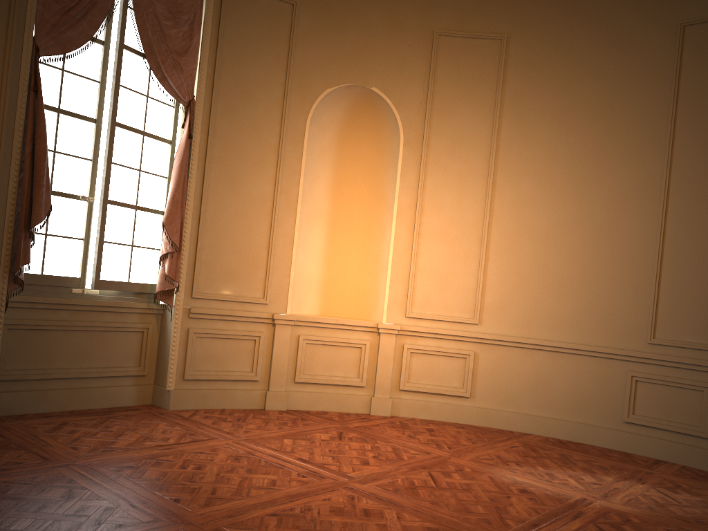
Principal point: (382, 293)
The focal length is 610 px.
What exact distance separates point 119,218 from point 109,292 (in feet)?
1.99

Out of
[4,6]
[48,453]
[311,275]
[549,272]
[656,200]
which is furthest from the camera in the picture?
[311,275]

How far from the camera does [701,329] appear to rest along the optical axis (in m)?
5.08

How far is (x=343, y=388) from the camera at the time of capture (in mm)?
5910

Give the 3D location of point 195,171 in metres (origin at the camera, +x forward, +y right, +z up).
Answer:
(5.26, -1.60, 1.05)

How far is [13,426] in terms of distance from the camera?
4223mm

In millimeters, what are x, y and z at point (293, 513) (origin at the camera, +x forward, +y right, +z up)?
(3116, -451, -1116)

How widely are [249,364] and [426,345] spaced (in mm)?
1692

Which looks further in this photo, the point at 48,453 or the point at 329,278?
the point at 329,278

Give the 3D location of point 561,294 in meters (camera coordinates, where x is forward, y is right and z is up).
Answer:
(5.72, 1.67, 0.00)

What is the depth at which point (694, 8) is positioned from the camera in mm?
5287

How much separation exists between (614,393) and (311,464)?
2933 millimetres

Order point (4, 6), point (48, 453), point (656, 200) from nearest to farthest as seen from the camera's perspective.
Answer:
point (48, 453) → point (4, 6) → point (656, 200)

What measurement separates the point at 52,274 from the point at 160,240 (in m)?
0.94

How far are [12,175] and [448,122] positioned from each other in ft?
12.3

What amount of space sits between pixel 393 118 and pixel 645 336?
310 centimetres

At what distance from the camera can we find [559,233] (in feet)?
18.9

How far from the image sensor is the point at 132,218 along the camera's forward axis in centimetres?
509

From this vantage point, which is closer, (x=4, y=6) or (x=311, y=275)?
(x=4, y=6)

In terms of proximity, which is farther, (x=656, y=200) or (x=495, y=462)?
(x=656, y=200)

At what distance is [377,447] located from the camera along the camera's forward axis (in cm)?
464

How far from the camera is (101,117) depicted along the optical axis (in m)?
4.87

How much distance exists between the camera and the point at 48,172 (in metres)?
4.28
